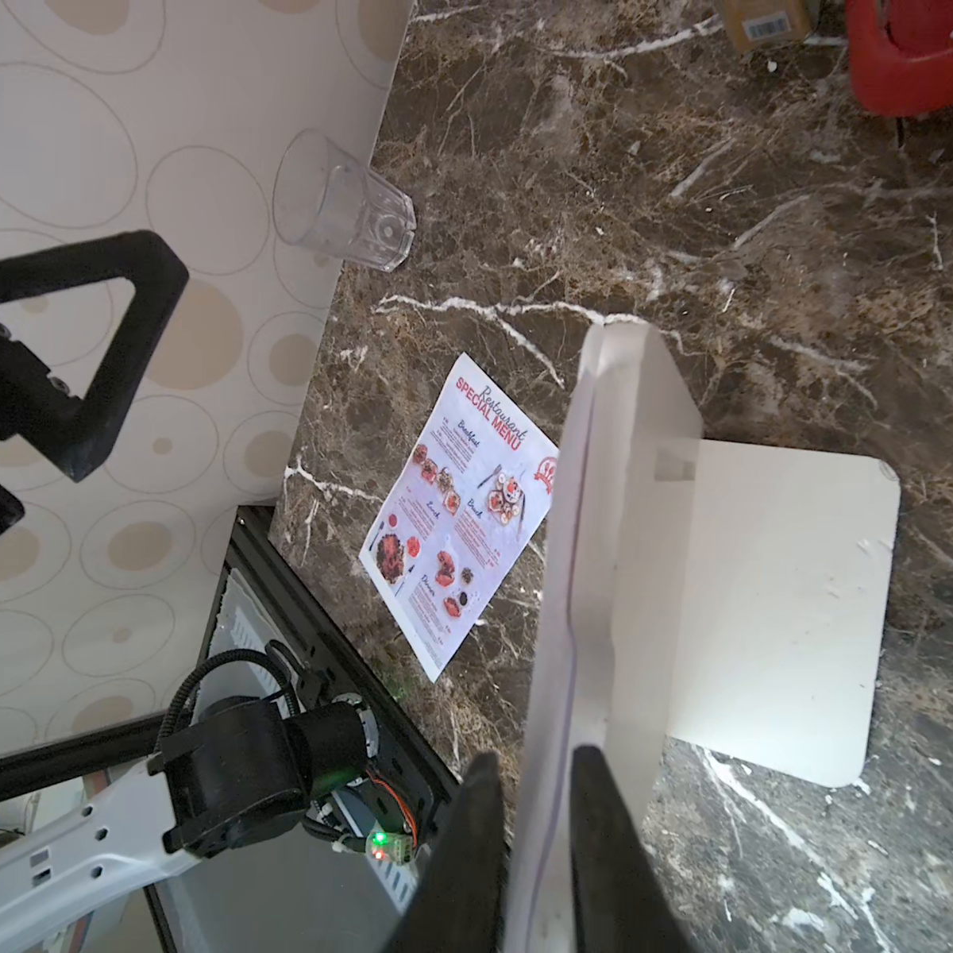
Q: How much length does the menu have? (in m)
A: 0.206 m
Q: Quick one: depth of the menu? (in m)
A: 0.415 m
